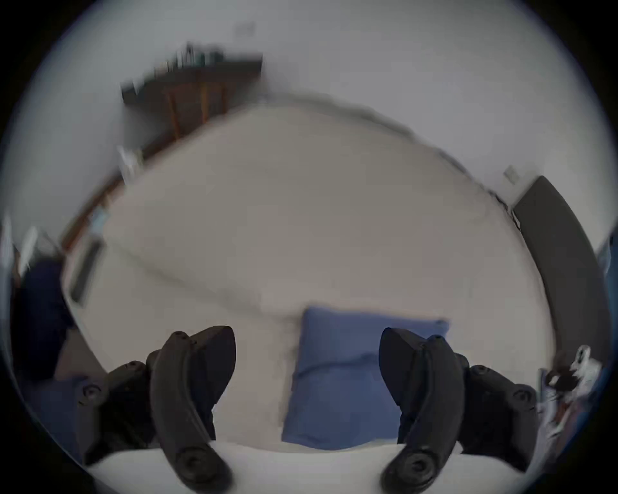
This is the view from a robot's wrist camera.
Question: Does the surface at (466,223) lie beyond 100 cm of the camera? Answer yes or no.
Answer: no

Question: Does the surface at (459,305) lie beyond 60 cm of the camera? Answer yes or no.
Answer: no

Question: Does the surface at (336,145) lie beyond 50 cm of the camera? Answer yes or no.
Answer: yes

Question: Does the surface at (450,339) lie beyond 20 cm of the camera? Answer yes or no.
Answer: yes

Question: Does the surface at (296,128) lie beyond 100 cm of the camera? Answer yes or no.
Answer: no

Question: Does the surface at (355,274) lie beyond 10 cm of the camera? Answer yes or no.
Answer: yes

